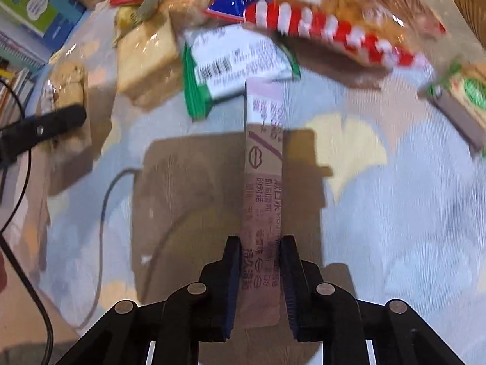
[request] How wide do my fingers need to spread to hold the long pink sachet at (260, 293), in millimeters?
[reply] 20
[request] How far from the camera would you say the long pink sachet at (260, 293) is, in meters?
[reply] 0.116
